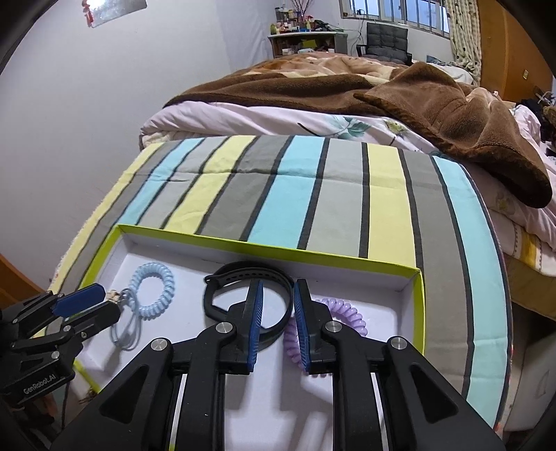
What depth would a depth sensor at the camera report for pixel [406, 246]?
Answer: ~0.161m
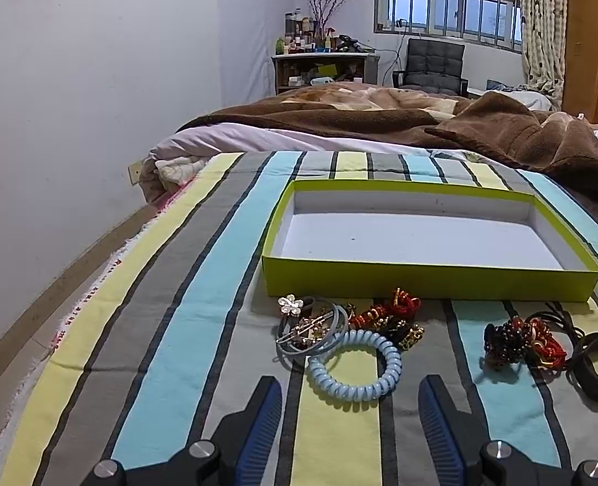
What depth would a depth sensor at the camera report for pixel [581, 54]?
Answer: ~1.425m
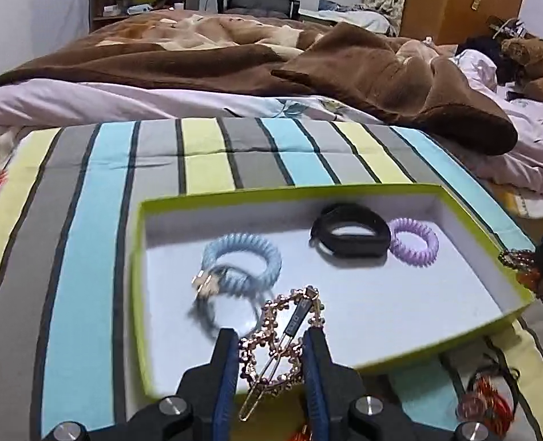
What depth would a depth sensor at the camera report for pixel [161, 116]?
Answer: ~0.553m
